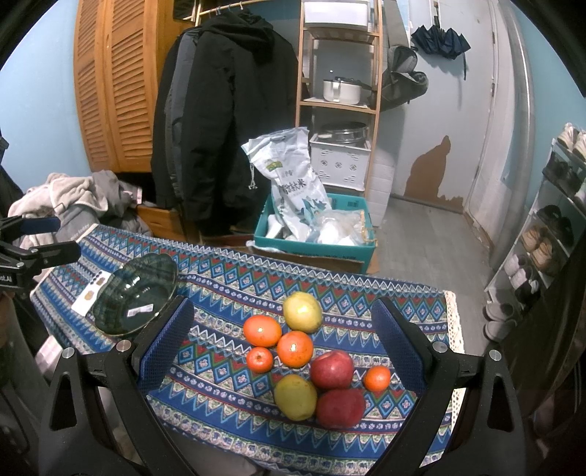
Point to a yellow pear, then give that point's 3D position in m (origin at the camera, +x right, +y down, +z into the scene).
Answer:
[295, 396], at (0.017, 0.221, 0.256)

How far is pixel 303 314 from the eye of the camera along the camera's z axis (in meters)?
0.376

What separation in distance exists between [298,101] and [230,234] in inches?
25.95

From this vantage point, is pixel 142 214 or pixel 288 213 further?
pixel 142 214

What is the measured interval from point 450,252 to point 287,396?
4.324 feet

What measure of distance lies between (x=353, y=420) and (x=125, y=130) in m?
1.231

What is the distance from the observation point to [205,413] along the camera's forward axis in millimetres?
256

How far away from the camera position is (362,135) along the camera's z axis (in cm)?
80.9

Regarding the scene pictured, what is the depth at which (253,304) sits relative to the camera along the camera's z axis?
1.467 ft

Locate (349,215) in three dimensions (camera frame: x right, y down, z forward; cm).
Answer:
(18.2, -5.9, 60.0)

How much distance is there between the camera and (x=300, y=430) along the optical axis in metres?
0.244

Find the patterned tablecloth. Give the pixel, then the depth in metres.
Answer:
(227, 278), 0.487 metres

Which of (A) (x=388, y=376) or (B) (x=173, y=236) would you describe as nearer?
(A) (x=388, y=376)

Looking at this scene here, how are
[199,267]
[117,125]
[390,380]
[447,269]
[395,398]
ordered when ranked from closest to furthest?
[395,398]
[390,380]
[199,267]
[117,125]
[447,269]

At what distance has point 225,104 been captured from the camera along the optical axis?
591mm

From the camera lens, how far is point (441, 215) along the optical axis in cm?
141.6

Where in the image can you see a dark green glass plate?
[134, 295]

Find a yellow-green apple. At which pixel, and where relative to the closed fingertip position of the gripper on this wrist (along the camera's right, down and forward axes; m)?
[302,312], offset (0.032, 0.095, 0.249)

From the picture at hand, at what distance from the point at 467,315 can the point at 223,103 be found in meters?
1.313

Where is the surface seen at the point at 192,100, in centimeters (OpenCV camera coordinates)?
(-28.1, -42.0, 56.4)

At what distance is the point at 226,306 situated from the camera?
436 millimetres
